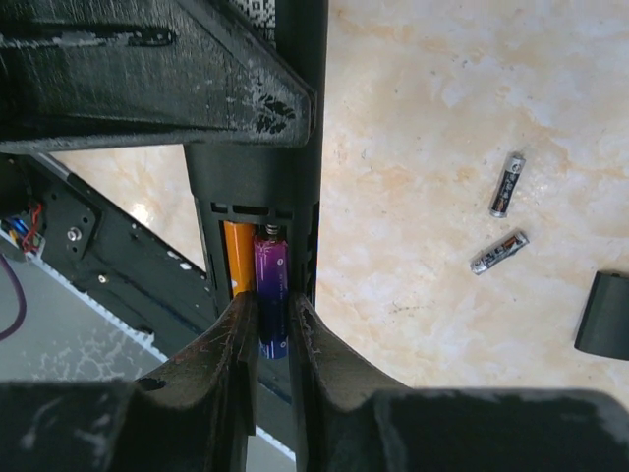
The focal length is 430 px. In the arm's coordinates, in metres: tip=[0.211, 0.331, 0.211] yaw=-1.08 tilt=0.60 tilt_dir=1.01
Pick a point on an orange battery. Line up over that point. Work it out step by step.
Orange battery: pixel (238, 230)
Spot straight below the gripper: (357, 180)
Error right in the image ≈ -0.008 m
Error up in the image ≈ 0.027 m (as if seen from straight overhead; perspective puts the point's pixel below the landing spot)
Image right, in the arm's axes = (cos(yaw), sin(yaw)) = (cos(-1.08), sin(-1.08)) = (0.471, -0.882)
Image up, in the arm's axes = (-sin(yaw), cos(yaw)) = (0.882, 0.471)
Move = error right × image right + error up × image up = -0.008 × (0.471, -0.882) + 0.027 × (0.882, 0.471) = (0.020, 0.020) m
Goal = tip + move = (0.211, 0.331) + (0.020, 0.020) = (0.231, 0.351) m
Distance to move = √(0.020² + 0.020²) = 0.028 m
Lined up before the move (within 0.02 m)? 0.028 ≥ 0.02, so no
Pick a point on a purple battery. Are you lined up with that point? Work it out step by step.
Purple battery: pixel (269, 246)
Spot straight below the gripper: (357, 180)
Error right in the image ≈ 0.004 m
Error up in the image ≈ 0.024 m (as if seen from straight overhead; perspective puts the point's pixel below the landing spot)
Image right, in the arm's axes = (cos(yaw), sin(yaw)) = (cos(-1.08), sin(-1.08)) = (0.471, -0.882)
Image up, in the arm's axes = (-sin(yaw), cos(yaw)) = (0.882, 0.471)
Move = error right × image right + error up × image up = 0.004 × (0.471, -0.882) + 0.024 × (0.882, 0.471) = (0.023, 0.008) m
Goal = tip + move = (0.211, 0.331) + (0.023, 0.008) = (0.234, 0.339) m
Distance to move = √(0.023² + 0.008²) = 0.024 m
Lined up (within 0.02 m)? 0.024 ≥ 0.02, so no
